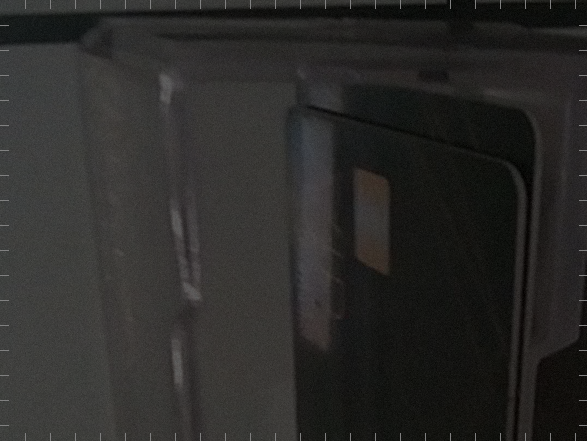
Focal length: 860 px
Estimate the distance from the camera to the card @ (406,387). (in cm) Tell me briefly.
9.5 cm, roughly.
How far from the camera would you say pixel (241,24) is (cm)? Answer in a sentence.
Pixel (241,24) sits about 12.3 cm away.
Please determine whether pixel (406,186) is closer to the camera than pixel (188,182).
Yes
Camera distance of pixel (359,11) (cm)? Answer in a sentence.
Its depth is about 12.2 cm.
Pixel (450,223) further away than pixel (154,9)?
No
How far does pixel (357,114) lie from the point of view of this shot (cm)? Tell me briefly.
10.2 cm.
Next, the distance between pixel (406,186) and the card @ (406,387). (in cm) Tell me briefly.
2.3 cm or so.
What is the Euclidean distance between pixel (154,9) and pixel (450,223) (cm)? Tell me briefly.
Looks like 5.9 cm.
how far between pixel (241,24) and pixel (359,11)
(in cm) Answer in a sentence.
It's about 1.6 cm.
